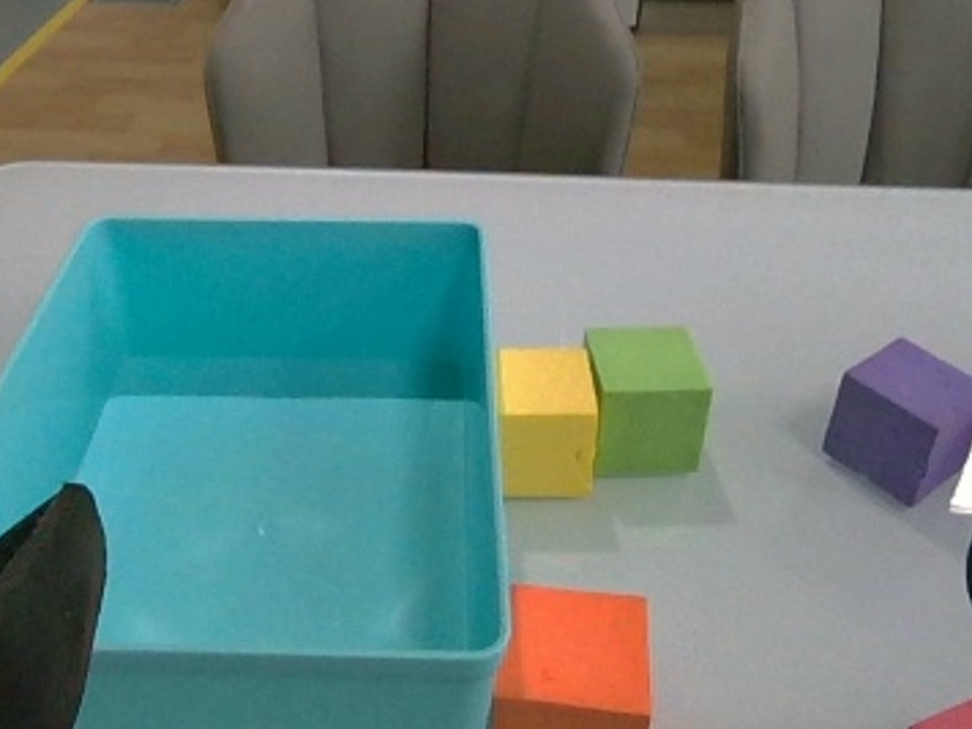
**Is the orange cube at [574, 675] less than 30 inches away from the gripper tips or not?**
Yes

